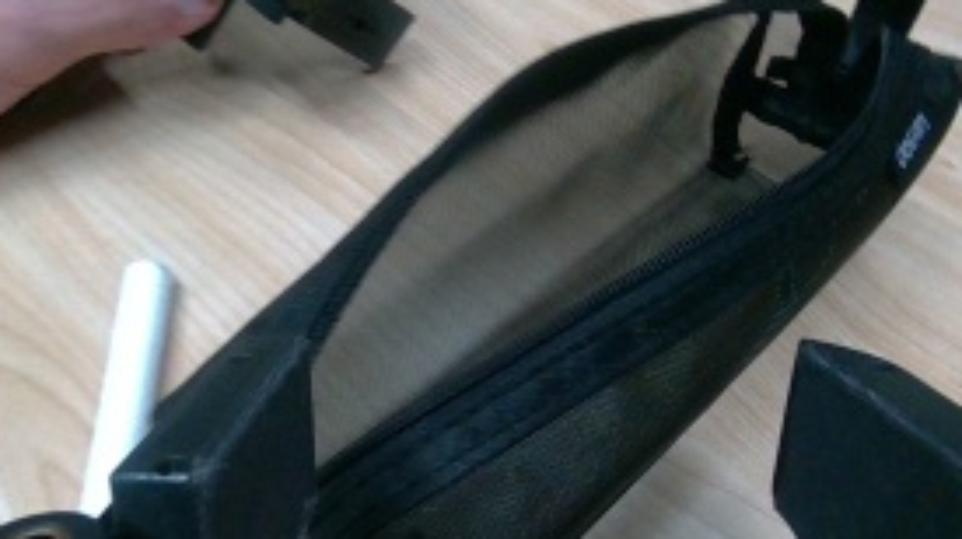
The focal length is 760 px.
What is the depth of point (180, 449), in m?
0.071
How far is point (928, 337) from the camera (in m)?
0.218
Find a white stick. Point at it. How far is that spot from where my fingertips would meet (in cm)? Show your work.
Where the fingertips would meet: pixel (531, 400), depth ≈ 11.2 cm
White stick: pixel (141, 330), depth ≈ 20.3 cm
Forward = object depth − fingertip depth = 20.3 − 11.2 = 9.1 cm
Right of the fingertips ≈ -9.7 cm
Down from the fingertips ≈ -1.3 cm
Distance = √(forward² + right² + down²) = √(9.1² + (-9.7)² + (-1.3)²) = 13.4 cm
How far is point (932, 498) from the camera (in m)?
0.072
